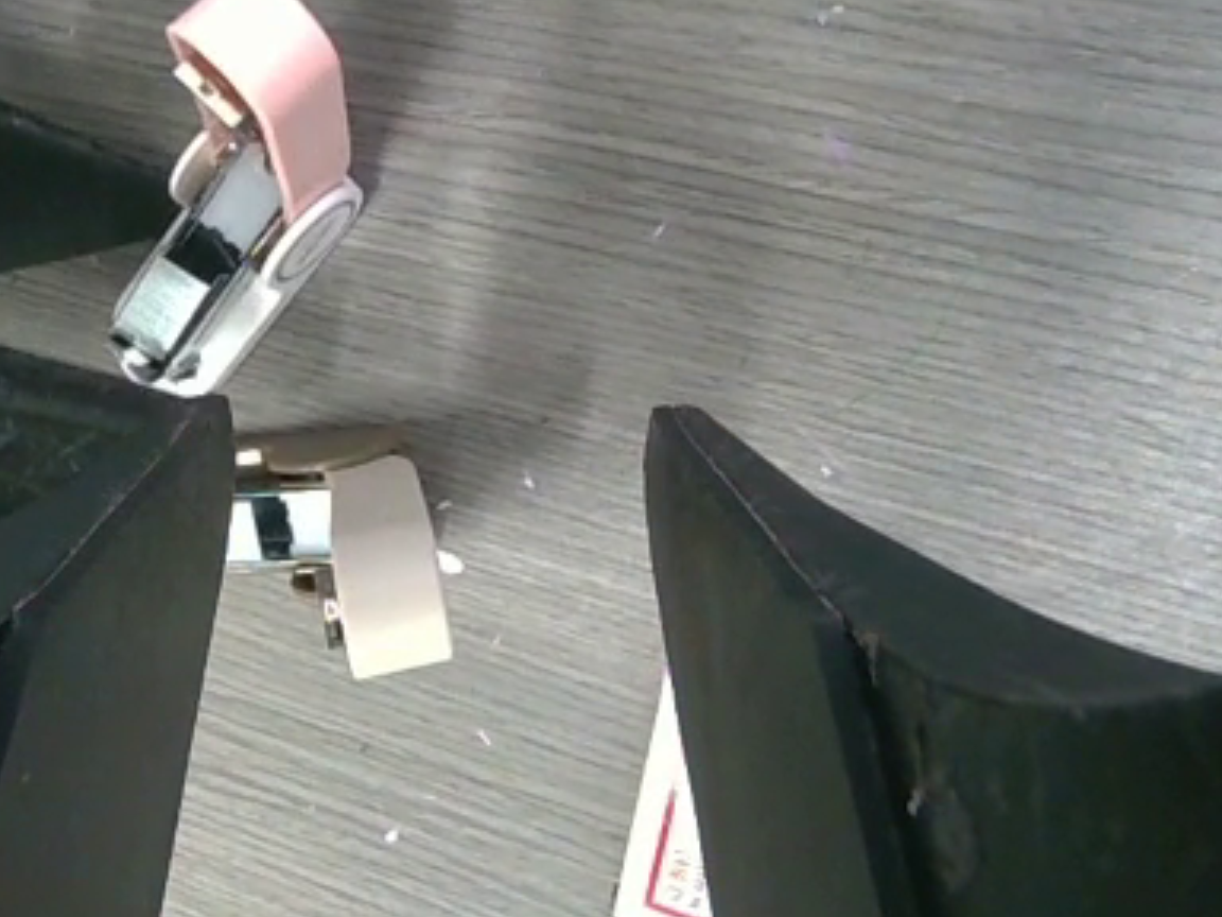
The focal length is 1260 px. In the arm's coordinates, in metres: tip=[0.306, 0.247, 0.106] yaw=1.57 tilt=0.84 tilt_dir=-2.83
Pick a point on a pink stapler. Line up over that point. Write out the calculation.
Pink stapler: pixel (240, 27)
Spot straight below the gripper: (599, 334)
Gap right in the image ≈ -0.038 m
Gap up in the image ≈ 0.052 m
Image right, in the arm's axes = (cos(yaw), sin(yaw)) = (cos(1.57), sin(1.57)) = (0.001, 1.000)
Image up, in the arm's axes = (-sin(yaw), cos(yaw)) = (-1.000, 0.001)
Move = gap right × image right + gap up × image up = -0.038 × (0.001, 1.000) + 0.052 × (-1.000, 0.001) = (-0.052, -0.038) m
New position = tip + move = (0.306, 0.247) + (-0.052, -0.038) = (0.254, 0.209) m
Length of the move = √((-0.052)² + (-0.038)²) = 0.064 m
Lined up before the move (within 0.02 m)? 0.064 ≥ 0.02, so no
